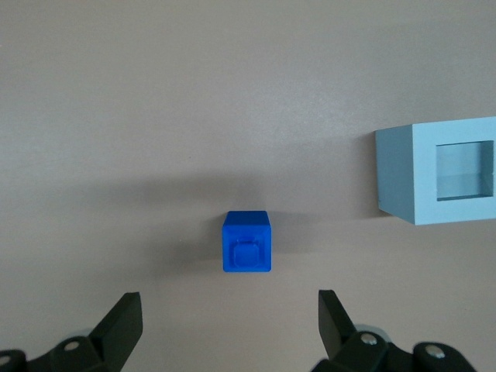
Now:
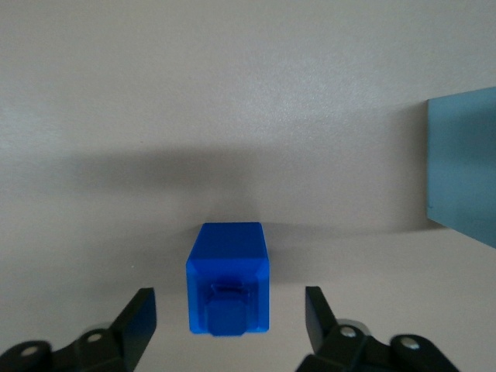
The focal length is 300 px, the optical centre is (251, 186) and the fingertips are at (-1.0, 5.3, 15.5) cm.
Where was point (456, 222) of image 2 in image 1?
[396, 211]
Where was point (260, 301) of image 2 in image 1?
[265, 252]
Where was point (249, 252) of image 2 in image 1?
[259, 222]
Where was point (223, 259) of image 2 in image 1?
[244, 225]
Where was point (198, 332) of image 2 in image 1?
[229, 271]
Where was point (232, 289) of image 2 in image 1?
[249, 242]
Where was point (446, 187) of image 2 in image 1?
[386, 186]
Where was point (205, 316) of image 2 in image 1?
[234, 256]
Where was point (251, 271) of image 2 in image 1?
[260, 232]
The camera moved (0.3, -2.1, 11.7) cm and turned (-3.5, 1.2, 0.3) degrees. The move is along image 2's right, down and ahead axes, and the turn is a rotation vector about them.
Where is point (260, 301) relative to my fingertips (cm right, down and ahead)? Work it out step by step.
Same point in image 1: (265, 252)
Lens distortion: small
Corrected for the turn = (265, 252) rotated by (3.5, -1.2, -0.3) degrees = (259, 233)
Disparity in y = 233 − 301 = -68 px
Pixels from centre = 233 − 186 = 47 px
Depth = (focal length × move down − pixels from centre × move ahead) / disparity = (300 × (-2.1) − 47 × 11.7) / (-68) = (-630 − 549.9) / (-68) = -1179.9 / (-68) = 17.4 cm
Right of the camera = (x − centre x) × depth / focal length = (260 − 251) × 17.4 / 300 = 0.5 cm
Down from the camera = (y − centre y) × depth / focal length = (301 − 186) × 17.4 / 300 = 6.7 cm
Offset = (right, down, depth) − fingertips = (0.5, 6.7, 17.4) − (-1.0, 5.3, 15.5) = (1.5, 1.4, 1.9) cm
Between the fingers? no
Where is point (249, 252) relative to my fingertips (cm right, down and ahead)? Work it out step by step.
Same point in image 1: (259, 222)
Lens distortion: small
Corrected for the turn = (259, 222) rotated by (3.5, -1.2, -0.3) degrees = (253, 203)
Disparity in y = 203 − 252 = -49 px
Pixels from centre = 203 − 186 = 17 px
Depth = (focal length × move down − pixels from centre × move ahead) / disparity = (300 × (-2.1) − 17 × 11.7) / (-49) = (-630 − 198.9) / (-49) = -828.9 / (-49) = 16.9 cm
Right of the camera = (x − centre x) × depth / focal length = (249 − 251) × 16.9 / 300 = -0.1 cm
Down from the camera = (y − centre y) × depth / focal length = (252 − 186) × 16.9 / 300 = 3.7 cm
Offset = (right, down, depth) − fingertips = (-0.1, 3.7, 16.9) − (-1.0, 5.3, 15.5) = (0.9, -1.6, 1.4) cm
Between the fingers? no
